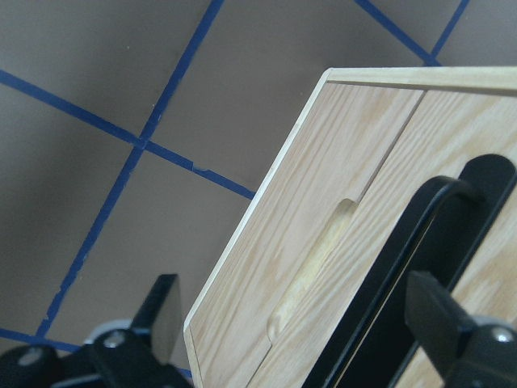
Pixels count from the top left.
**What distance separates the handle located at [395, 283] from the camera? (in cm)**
Roughly 17.7 centimetres from the viewpoint.

